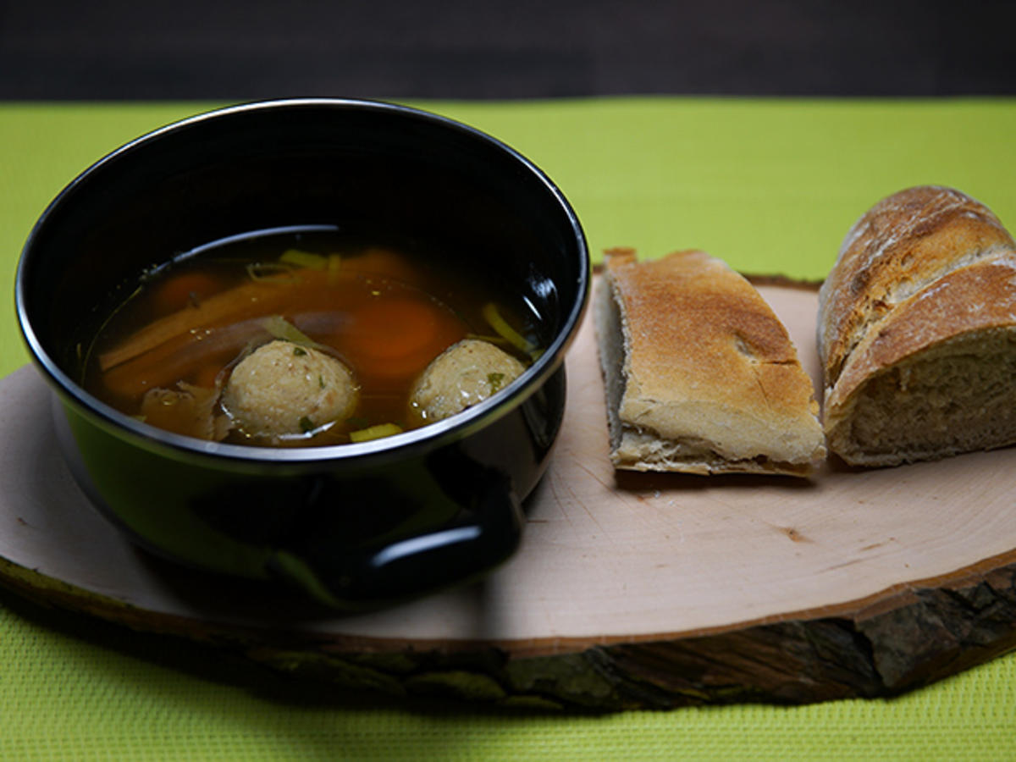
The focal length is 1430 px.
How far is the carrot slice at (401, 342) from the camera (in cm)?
45.2
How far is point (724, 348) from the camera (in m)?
0.440
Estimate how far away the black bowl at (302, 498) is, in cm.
40.9
